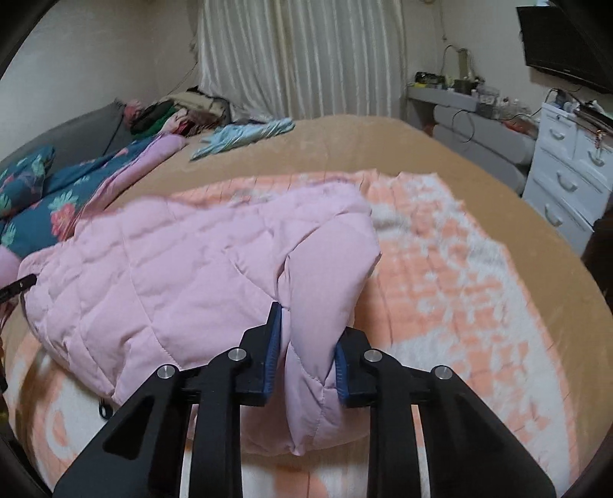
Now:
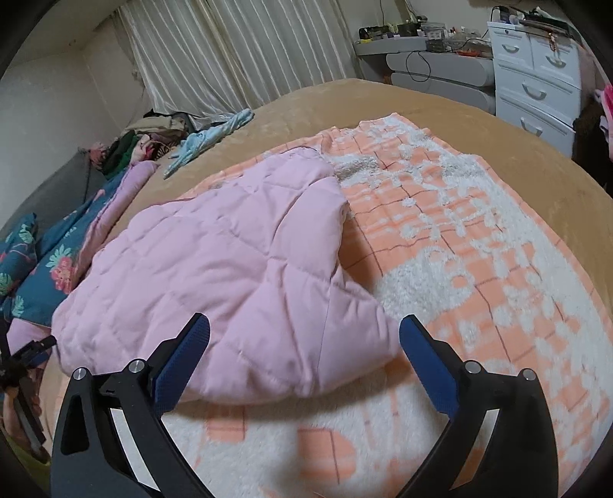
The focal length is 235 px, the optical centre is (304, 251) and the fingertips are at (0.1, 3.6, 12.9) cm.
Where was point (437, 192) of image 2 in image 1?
[459, 272]
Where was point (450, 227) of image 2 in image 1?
[462, 311]
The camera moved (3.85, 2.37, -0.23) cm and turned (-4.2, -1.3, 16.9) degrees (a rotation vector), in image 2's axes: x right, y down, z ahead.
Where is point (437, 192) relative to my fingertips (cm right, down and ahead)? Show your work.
Same point in image 1: (459, 272)
Lens distortion: too large to triangulate
Estimated depth ≈ 26.4 cm
Right of the camera ≈ 17.3 cm
Down from the camera ≈ -7.7 cm
Offset = (right, down, depth) - fingertips = (17.3, -7.7, 26.4) - (0.1, 3.6, 12.9) = (17.2, -11.3, 13.5) cm
Between the fingers? no
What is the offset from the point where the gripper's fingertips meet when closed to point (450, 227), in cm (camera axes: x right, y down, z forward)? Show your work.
Same point in image 1: (462, 311)
Lens distortion: too large to triangulate
Estimated depth ≈ 22.1 cm
Right of the camera ≈ 16.0 cm
Down from the camera ≈ -2.6 cm
Offset = (right, down, depth) - fingertips = (16.0, -2.6, 22.1) - (0.1, 3.6, 12.9) = (15.9, -6.2, 9.2) cm
Between the fingers? no
